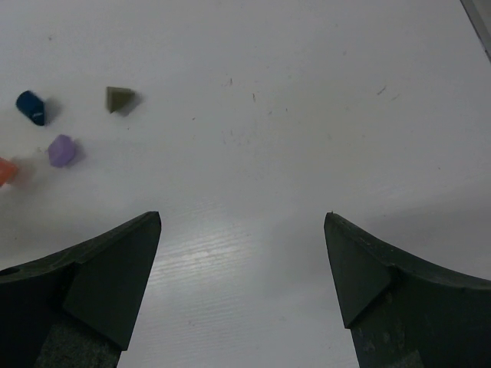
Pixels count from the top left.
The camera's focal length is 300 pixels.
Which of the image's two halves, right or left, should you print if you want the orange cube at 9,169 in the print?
left

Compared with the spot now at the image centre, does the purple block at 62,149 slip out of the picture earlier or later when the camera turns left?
later

